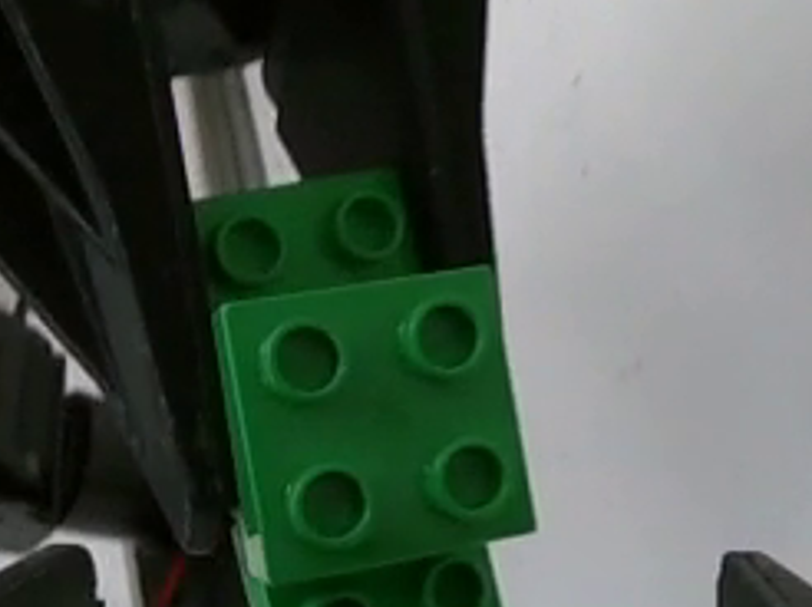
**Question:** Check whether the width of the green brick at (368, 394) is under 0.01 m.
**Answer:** No.

